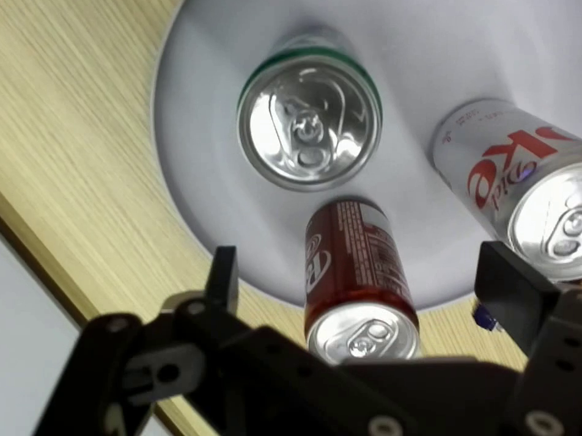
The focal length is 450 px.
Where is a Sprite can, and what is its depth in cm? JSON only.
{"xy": [309, 121], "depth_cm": 17.4}
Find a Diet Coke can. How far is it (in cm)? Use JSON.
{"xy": [515, 162], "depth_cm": 18.6}
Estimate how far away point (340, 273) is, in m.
0.225
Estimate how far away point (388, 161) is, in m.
0.282
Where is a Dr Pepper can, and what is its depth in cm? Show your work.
Position in the image: (356, 259)
Opposite edges: (306, 283), (404, 277)
Size in pixels = sqrt((404 - 306)^2 + (283 - 277)^2) = 98 px
Actual size ≈ 5.1 cm
Distance = focal length * actual size / size in pixels = 450 * 5.1 / 98 = 23.4 cm
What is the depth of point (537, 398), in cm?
7.4
